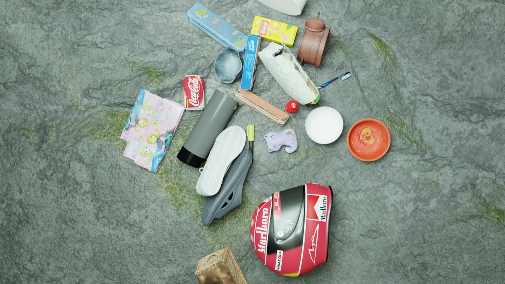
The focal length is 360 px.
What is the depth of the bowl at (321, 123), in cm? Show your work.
Edge pixels: (304, 125), (343, 125)
True size ≈ 11.8 cm
Size in the image = 343 - 304 = 39 px
Distance from the camera = focal length · true size / size in the image = 360 · 11.8 / 39 = 108.9 cm
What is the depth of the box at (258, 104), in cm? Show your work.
Edge pixels: (235, 91), (286, 121)
True size ≈ 18.5 cm
Size in the image = √((286 - 235)² + (121 - 91)²) = 59 px
Distance from the camera = focal length · true size / size in the image = 360 · 18.5 / 59 = 112.9 cm
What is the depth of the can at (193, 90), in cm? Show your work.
Edge pixels: (193, 74), (194, 110)
True size ≈ 11.0 cm
Size in the image = √((194 - 193)² + (110 - 74)²) = 36 px
Distance from the camera = focal length · true size / size in the image = 360 · 11.0 / 36 = 110.0 cm
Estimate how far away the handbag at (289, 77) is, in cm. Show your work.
Edge pixels: (269, 44), (314, 104)
True size ≈ 21.6 cm
Size in the image = √((314 - 269)² + (104 - 44)²) = 75 px
Distance from the camera = focal length · true size / size in the image = 360 · 21.6 / 75 = 103.7 cm
